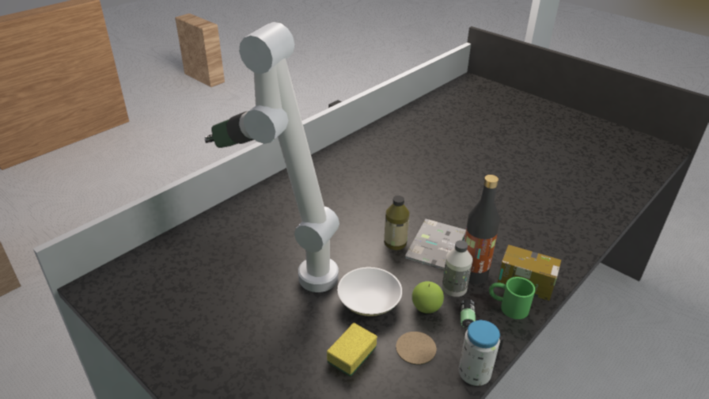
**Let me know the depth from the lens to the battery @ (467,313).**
1.34 metres.

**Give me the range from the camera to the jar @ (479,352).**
1.15 metres.

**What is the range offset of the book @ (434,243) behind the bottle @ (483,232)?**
0.21 metres.

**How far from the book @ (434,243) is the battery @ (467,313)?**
0.28 metres.

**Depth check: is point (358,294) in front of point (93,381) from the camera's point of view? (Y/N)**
Y.

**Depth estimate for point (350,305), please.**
1.38 metres.

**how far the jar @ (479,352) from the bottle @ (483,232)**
0.32 metres.

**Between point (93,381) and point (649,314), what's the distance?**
2.00 metres.

